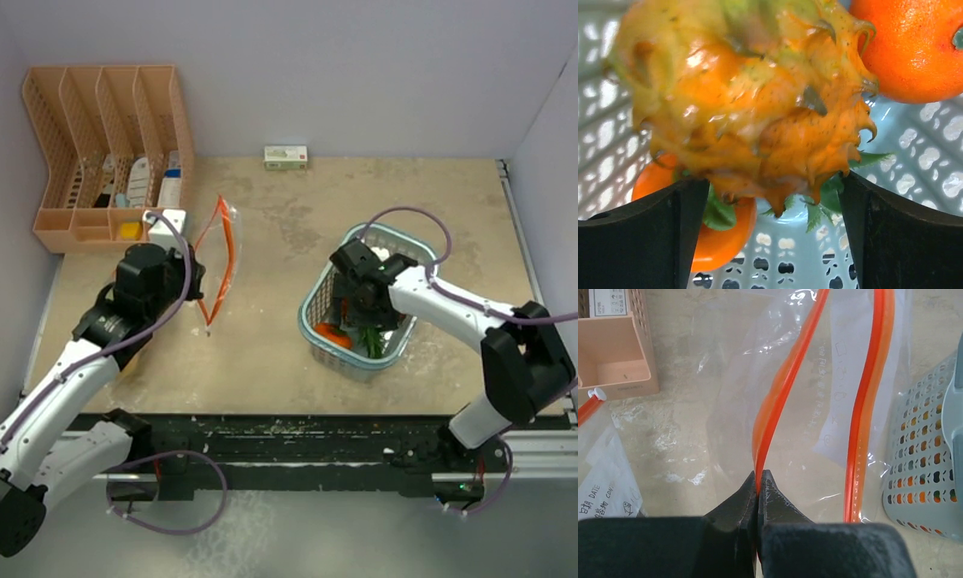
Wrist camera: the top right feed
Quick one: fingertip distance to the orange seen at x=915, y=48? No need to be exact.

10 cm.

